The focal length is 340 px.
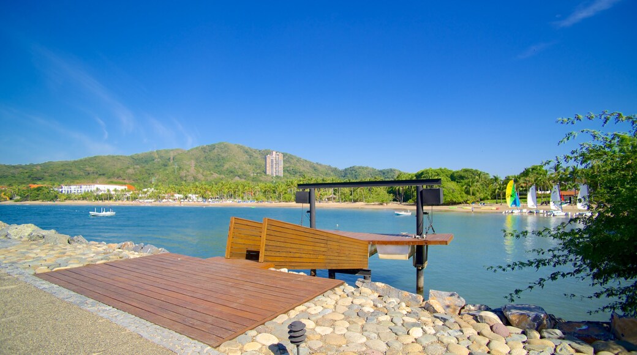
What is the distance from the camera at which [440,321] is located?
462cm

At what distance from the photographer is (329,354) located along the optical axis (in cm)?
356

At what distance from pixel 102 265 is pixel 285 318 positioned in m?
5.40

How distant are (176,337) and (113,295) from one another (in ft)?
7.25

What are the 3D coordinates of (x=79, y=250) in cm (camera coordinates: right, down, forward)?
(-788, 241, 1114)

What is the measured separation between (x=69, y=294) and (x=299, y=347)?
429cm

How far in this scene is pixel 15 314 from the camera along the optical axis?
14.9 feet

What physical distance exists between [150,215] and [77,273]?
65060 millimetres

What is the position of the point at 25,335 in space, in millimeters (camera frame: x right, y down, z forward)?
(-3354, 1805, 3869)

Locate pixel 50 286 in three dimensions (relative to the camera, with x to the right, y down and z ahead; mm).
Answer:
(-4722, 1916, 5957)

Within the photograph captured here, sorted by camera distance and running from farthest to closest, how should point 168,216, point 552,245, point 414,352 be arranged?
point 168,216 → point 552,245 → point 414,352

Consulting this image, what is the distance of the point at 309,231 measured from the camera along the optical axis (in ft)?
26.0

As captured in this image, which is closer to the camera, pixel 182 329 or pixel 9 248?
pixel 182 329

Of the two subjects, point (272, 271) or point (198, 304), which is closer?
point (198, 304)

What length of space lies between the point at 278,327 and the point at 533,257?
21124 mm

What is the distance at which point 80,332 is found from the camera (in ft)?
12.8

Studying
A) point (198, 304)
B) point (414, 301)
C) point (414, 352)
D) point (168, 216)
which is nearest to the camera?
point (414, 352)

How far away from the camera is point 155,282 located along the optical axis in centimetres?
596

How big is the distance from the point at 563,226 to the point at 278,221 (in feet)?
16.3

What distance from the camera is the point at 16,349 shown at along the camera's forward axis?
352cm

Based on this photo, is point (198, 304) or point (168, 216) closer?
point (198, 304)

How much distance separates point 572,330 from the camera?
475 cm

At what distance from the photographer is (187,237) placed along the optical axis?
29.4 meters
